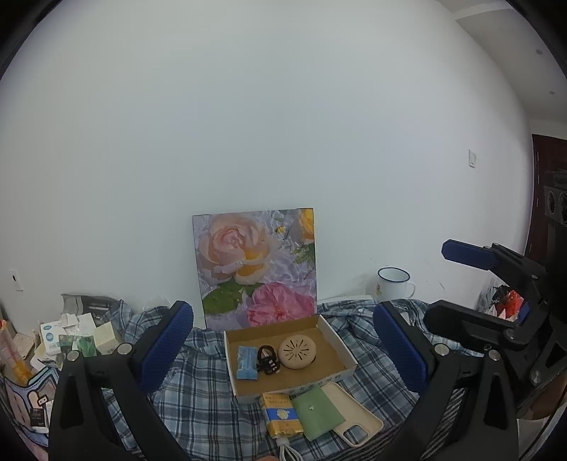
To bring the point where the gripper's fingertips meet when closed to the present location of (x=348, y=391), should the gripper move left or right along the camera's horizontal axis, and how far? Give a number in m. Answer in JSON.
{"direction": "right", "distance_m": 0.124}

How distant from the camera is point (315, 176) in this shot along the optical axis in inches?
21.76

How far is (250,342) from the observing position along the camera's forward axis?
467mm

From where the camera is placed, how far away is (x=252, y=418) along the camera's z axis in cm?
27.9

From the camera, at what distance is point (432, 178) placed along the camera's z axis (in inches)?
27.00

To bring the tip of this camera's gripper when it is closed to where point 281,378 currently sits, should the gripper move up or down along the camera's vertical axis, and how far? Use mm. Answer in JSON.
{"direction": "down", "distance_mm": 242}

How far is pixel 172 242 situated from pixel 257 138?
0.330m

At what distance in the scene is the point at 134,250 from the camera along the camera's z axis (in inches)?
18.31

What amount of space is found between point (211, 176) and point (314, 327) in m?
0.448

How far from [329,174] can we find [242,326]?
0.458 metres

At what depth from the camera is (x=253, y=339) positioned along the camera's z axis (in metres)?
0.476

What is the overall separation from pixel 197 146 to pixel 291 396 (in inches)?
22.39

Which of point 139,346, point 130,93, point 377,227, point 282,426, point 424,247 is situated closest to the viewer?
point 139,346

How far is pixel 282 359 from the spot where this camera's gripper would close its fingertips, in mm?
347

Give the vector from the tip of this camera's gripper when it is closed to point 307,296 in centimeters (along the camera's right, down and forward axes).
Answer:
(6.3, 11.4, 42.3)

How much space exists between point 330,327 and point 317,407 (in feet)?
0.684

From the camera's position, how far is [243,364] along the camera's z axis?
0.368 m

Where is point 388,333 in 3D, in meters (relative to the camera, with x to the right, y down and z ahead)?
(0.048, 0.043, 0.085)

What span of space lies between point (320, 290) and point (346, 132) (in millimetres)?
472

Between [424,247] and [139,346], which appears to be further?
[424,247]

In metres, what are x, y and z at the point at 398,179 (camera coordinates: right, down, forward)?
(0.384, -0.200, 0.636)

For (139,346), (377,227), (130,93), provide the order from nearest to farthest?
(139,346) → (130,93) → (377,227)

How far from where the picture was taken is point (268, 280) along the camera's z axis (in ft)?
1.736

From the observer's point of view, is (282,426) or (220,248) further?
(220,248)

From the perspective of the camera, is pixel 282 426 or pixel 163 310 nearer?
pixel 282 426

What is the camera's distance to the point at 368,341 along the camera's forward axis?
1.488ft

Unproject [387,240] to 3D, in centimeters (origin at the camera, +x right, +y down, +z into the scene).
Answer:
(35.2, 0.3, 68.1)
